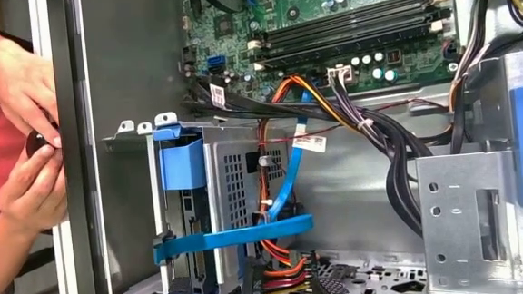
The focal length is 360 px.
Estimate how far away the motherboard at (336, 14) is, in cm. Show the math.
Actual size ≈ 24.8 cm
Endpoints: (183, 14), (452, 14)
Size in the image = 452 − 183 = 269 px
Depth = focal length × actual size / size in the image = 360 × 24.8 / 269 = 33.2 cm
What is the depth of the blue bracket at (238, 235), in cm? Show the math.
Actual size ≈ 8.6 cm
Endpoints: (153, 254), (312, 219)
Size in the image = √((312 − 153)² + (254 − 219)²) = 163 px
Depth = focal length × actual size / size in the image = 360 × 8.6 / 163 = 19.0 cm
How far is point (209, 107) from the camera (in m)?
0.307
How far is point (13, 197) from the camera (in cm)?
45.8
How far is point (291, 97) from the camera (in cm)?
31.4
